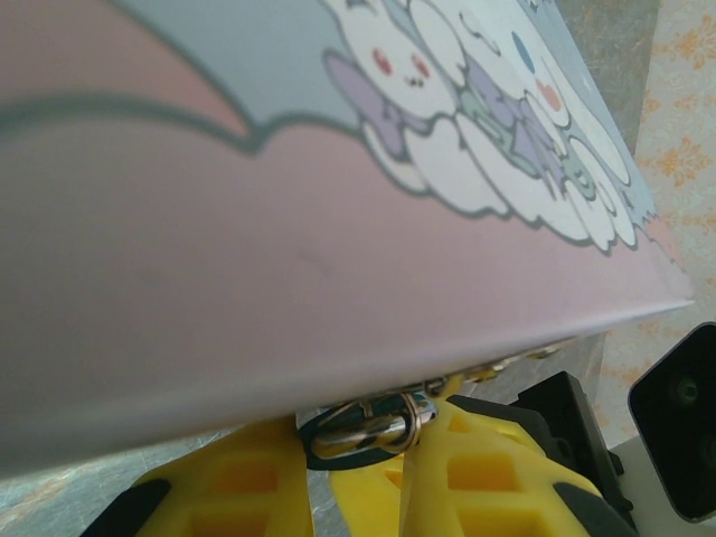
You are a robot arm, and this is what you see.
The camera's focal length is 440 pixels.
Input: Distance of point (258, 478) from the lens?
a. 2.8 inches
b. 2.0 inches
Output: a.
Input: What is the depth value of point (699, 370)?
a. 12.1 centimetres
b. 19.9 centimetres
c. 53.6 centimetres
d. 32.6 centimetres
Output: a.
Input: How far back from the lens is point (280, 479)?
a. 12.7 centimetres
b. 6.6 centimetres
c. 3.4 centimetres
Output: b.
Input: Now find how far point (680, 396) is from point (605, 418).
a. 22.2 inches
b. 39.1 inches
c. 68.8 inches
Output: a.
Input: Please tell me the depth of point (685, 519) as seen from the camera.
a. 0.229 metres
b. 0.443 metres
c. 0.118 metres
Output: c.
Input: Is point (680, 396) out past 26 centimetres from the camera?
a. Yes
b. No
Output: b.
